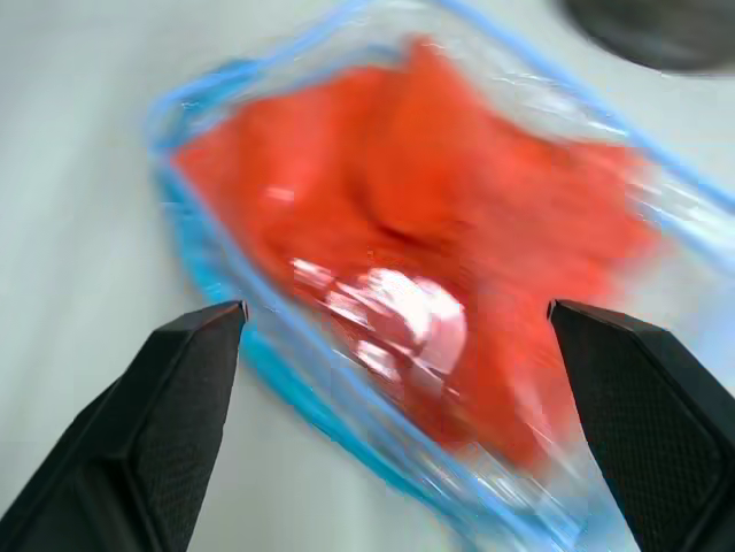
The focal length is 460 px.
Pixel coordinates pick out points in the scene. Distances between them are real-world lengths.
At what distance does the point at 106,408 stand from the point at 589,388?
0.269 ft

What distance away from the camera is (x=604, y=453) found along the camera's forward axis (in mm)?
79

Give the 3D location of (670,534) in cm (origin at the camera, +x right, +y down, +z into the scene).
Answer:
(4.3, 3.6, 6.3)

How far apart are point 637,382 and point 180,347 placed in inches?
2.83

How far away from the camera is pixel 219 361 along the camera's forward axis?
0.283 feet

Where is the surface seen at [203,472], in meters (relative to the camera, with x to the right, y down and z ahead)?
(-0.027, 0.033, 0.077)

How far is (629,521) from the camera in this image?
0.072 metres

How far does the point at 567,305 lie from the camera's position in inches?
3.88

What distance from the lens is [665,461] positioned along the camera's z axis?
6.4 cm

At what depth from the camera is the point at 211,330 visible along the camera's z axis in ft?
0.272

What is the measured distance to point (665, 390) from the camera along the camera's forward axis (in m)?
0.065

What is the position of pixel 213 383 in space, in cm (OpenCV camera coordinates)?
(-2.7, 2.0, 8.2)

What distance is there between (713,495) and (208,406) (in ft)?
0.247

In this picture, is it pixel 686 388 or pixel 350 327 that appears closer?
pixel 686 388

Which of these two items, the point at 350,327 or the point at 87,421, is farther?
the point at 350,327

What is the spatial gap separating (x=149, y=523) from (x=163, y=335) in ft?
0.091

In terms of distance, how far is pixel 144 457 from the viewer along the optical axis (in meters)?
0.059

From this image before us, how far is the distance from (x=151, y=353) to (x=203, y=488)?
0.025m

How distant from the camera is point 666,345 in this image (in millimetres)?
71
